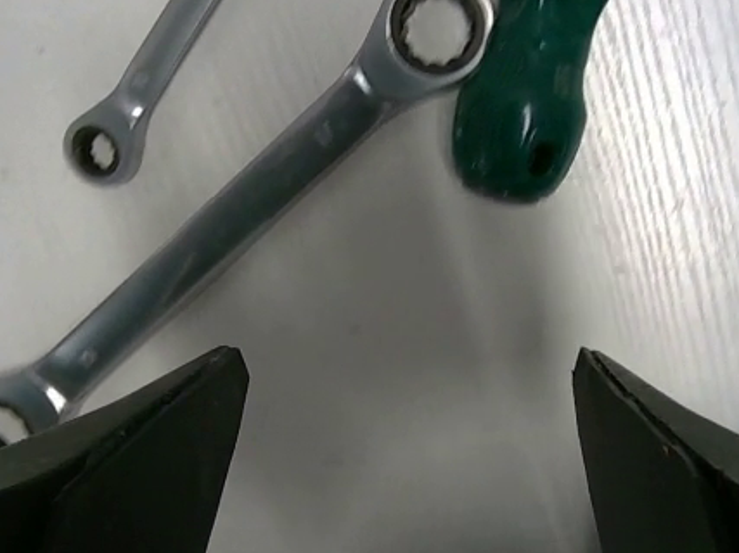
Input: Say how far the long wrench at pixel (231, 220) is from the surface at (492, 108). Answer in cm. Leave out the unit.
Output: 9
Input: How do the long wrench at pixel (231, 220) and the surface at (149, 524) compare, which is closer to the camera?
Output: surface at (149, 524)
Input: How far off is the surface at (315, 26) from whoever took this picture (cm)? Leave out the unit.
Output: 20
Input: I'm trying to figure out if the surface at (80, 550) or the surface at (412, 73) is closer to the camera. Which?
Output: surface at (80, 550)
Input: What is the depth value of the surface at (599, 57) (cm)? Leave out the unit.
Output: 18
